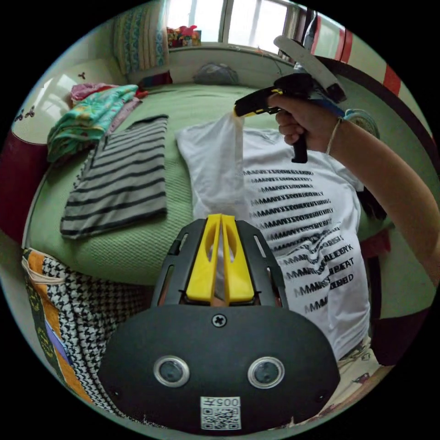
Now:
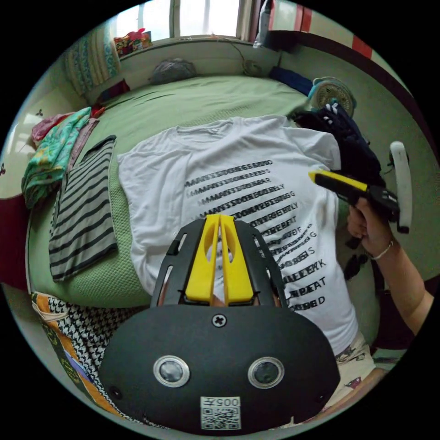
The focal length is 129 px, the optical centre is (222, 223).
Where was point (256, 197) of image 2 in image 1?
[304, 197]
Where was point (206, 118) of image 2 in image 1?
[259, 124]
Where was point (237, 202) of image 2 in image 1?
[290, 197]
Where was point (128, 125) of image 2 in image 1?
[180, 111]
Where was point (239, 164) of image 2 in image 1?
[289, 168]
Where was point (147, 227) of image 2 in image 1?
[209, 199]
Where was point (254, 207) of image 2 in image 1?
[302, 204]
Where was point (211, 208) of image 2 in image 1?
[269, 197]
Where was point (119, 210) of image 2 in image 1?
[173, 179]
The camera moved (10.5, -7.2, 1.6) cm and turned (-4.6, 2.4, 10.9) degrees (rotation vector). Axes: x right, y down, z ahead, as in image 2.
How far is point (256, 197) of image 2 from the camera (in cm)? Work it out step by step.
In image 1: (304, 197)
Lens distortion: too large to triangulate
Depth by eye ≈ 27.8 cm
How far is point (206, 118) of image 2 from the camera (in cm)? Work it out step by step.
In image 1: (259, 124)
Lens distortion: too large to triangulate
Depth by eye ≈ 37.5 cm
